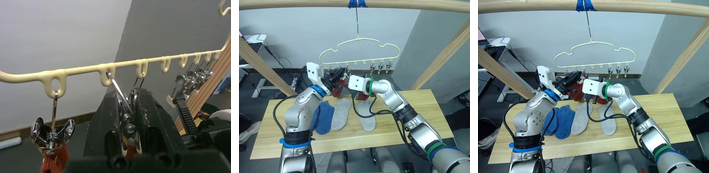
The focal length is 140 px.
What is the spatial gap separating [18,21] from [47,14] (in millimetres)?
126

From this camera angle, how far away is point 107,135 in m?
0.063

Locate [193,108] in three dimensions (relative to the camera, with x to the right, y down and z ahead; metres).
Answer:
(0.258, 0.080, 0.483)

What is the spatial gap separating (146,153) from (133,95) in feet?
0.118

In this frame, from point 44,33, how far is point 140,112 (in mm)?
755

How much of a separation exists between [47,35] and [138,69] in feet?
2.275

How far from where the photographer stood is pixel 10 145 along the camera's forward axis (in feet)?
2.704

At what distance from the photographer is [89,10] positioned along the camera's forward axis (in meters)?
0.742

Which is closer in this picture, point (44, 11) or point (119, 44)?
point (44, 11)

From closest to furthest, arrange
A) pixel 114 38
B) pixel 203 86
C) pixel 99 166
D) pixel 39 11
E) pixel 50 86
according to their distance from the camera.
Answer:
pixel 99 166
pixel 50 86
pixel 203 86
pixel 39 11
pixel 114 38

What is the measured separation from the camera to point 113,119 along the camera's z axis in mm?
70

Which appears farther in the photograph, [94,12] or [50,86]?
[94,12]

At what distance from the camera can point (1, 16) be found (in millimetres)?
564

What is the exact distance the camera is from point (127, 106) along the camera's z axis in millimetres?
91

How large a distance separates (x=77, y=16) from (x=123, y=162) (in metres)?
0.800

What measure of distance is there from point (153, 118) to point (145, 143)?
1.3cm

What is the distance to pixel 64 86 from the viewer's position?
0.101 m

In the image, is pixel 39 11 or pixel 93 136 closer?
pixel 93 136

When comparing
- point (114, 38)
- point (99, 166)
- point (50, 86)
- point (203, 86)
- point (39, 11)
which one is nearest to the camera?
point (99, 166)

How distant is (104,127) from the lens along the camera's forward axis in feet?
0.217

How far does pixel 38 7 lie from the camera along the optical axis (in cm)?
61.6

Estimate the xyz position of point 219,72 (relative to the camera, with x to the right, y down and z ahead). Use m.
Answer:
(0.300, -0.037, 0.416)

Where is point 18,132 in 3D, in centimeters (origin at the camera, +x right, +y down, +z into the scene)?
(-61.3, 29.4, 86.5)
